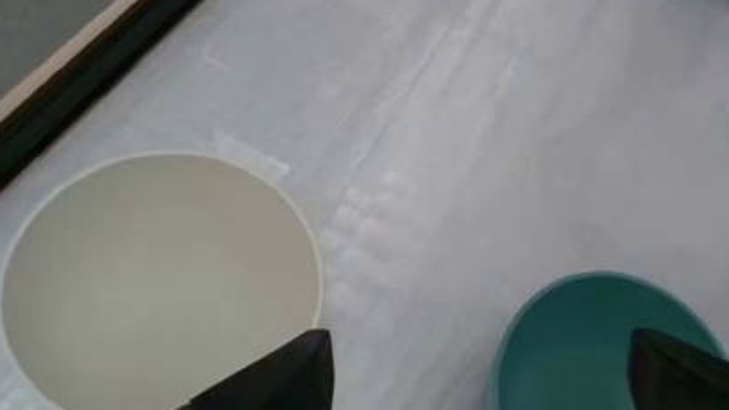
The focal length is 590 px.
[INFO] nearer the camera, the spot at pixel (x=574, y=33) or the spot at pixel (x=33, y=260): spot at pixel (x=33, y=260)
[INFO] camera-to-spot at pixel (x=616, y=165) distance (mm): 456
[INFO] closest to lens, the spot at pixel (x=327, y=185) or the spot at pixel (x=316, y=385): spot at pixel (x=316, y=385)
[INFO] the spot at pixel (x=387, y=199) compared to the spot at pixel (x=76, y=362), nearer: spot at pixel (x=76, y=362)
[INFO] spatial distance the spot at pixel (x=327, y=185) to the spot at pixel (x=574, y=33) (mm): 277
[INFO] real distance the spot at pixel (x=316, y=385) to the spot at pixel (x=387, y=199) (mm): 318
